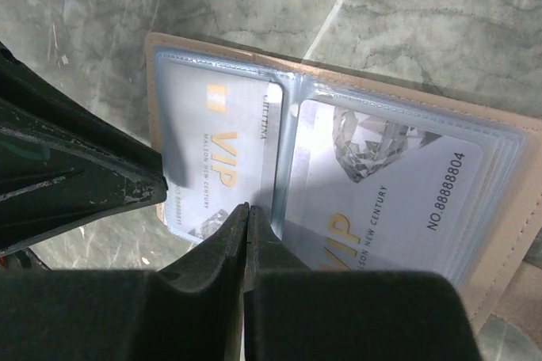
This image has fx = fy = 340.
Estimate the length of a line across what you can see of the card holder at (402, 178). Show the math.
Actual size: about 15.8 cm
Opposite edges: (151, 140), (537, 231)
Size in the image = sqrt((537 - 151)^2 + (231 - 140)^2) = 397 px
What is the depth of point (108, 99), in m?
0.201
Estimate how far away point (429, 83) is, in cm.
10.0
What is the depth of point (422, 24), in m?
0.096
